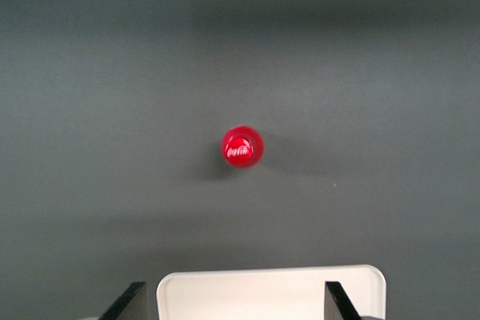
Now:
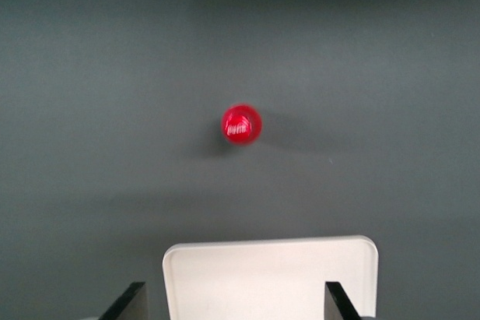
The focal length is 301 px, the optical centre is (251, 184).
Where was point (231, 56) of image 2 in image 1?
[232, 78]
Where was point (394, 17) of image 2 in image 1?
[398, 41]
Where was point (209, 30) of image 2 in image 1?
[211, 52]
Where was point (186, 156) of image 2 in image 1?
[184, 178]
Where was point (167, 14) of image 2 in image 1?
[168, 36]
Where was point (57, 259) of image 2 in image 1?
[45, 287]
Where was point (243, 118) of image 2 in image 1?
[244, 141]
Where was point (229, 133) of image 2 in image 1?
[229, 155]
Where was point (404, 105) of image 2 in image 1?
[410, 128]
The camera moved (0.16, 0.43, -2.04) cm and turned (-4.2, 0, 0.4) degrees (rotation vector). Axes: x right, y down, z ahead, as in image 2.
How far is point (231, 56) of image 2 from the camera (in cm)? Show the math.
Match in image 1: (232, 78)
Lens distortion: small
With the camera's turn undone = (232, 78) rotated by (4.2, 0, -0.4) degrees = (231, 53)
Parallax in y = 53 - 56 = -3 px, too small to triangulate
Estimated depth: about 45.7 cm
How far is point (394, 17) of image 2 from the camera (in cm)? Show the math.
Match in image 1: (398, 41)
Lens distortion: small
With the camera's turn undone = (398, 41) rotated by (4.2, 0, -0.4) degrees = (403, 12)
Parallax in x = 403 - 394 = 9 px, too small to triangulate
Estimated depth: about 44.4 cm
